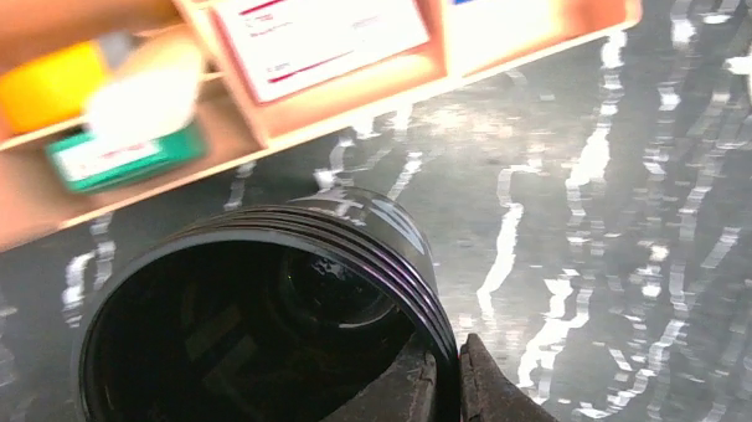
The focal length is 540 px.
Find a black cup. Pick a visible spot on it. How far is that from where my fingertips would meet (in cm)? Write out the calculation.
Where the fingertips would meet: at (448, 339), depth ≈ 14.9 cm
Black cup: at (251, 333), depth ≈ 18.0 cm
Ahead = object depth − fingertip depth = 18.0 − 14.9 = 3.1 cm
Right of the fingertips ≈ -6.7 cm
Down from the fingertips ≈ 0.2 cm
Total distance = √(ahead² + right² + down²) = √(3.1² + (-6.7)² + 0.2²) = 7.4 cm
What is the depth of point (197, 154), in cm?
21.0
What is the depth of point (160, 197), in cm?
24.3
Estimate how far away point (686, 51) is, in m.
0.277
